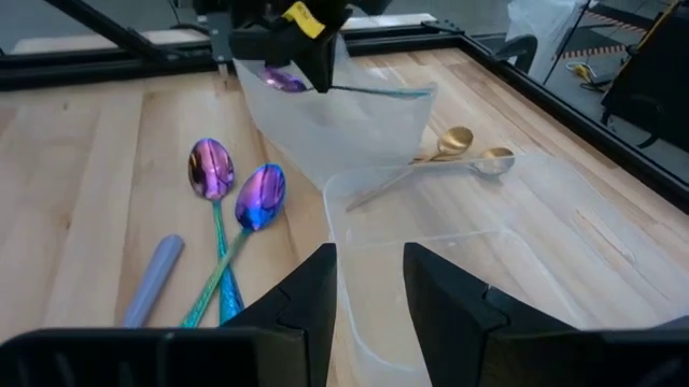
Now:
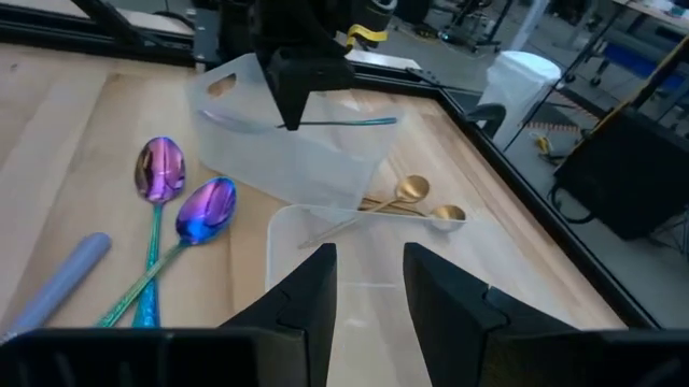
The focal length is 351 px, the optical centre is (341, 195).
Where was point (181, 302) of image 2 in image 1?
[256, 284]
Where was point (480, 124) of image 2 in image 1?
[511, 60]
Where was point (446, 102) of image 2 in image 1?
[470, 47]
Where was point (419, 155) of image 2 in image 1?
[453, 106]
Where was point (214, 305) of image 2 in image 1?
hidden
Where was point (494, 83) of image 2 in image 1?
[517, 19]
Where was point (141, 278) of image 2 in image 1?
[217, 268]
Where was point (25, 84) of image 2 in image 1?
[78, 119]
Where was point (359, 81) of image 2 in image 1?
[376, 46]
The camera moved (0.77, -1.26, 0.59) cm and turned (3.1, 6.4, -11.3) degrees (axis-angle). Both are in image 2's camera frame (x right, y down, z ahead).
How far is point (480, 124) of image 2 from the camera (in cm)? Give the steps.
In image 1: (511, 60)
Lens distortion: small
Without the rotation = (511, 60) rotated by (-3.1, -6.4, 11.3) degrees = (482, 117)
Shift in y = 117 − 124 = -7 px, too small to triangulate
Depth ≈ 60.8 cm
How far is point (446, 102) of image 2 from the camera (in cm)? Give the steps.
In image 1: (470, 47)
Lens distortion: small
Without the rotation = (470, 47) rotated by (-3.1, -6.4, 11.3) degrees = (448, 96)
Shift in y = 96 − 102 = -6 px, too small to triangulate
Depth ≈ 63.5 cm
